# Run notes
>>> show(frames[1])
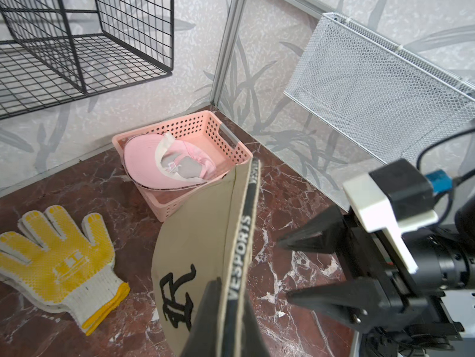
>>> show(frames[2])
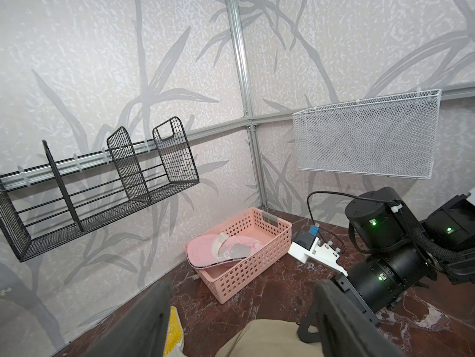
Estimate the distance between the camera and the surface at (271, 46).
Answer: 75.0 cm
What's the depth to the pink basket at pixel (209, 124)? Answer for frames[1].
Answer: 62.7 cm
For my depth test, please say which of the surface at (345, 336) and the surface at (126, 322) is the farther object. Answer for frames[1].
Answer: the surface at (345, 336)
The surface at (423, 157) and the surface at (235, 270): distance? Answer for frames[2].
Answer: 55.5 cm
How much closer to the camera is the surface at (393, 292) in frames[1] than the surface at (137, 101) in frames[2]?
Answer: 43.7 cm
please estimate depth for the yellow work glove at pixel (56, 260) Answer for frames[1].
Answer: 32.8 cm
